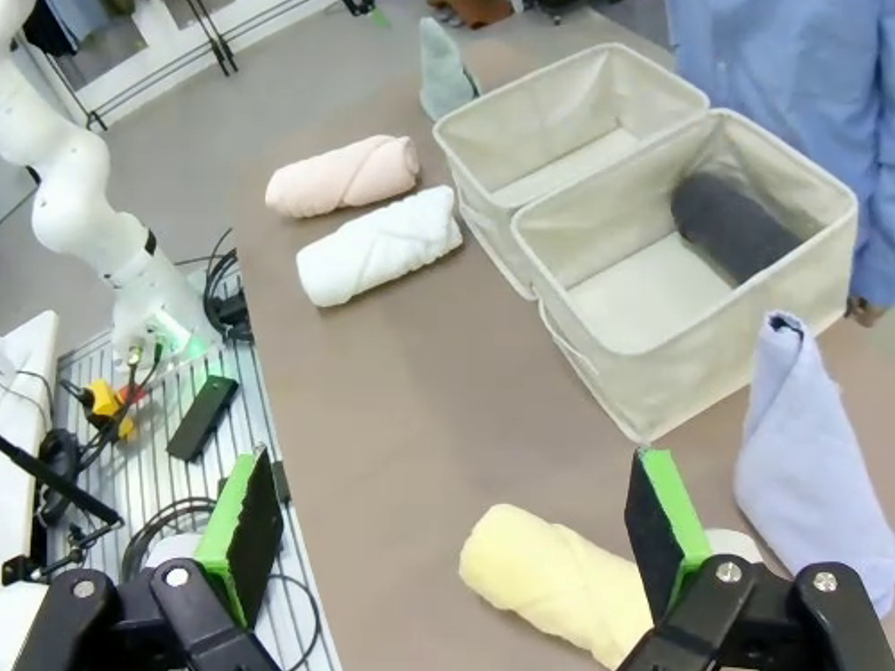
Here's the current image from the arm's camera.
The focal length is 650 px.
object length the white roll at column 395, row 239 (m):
0.203
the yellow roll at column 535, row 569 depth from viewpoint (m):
0.462
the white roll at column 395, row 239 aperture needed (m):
0.085
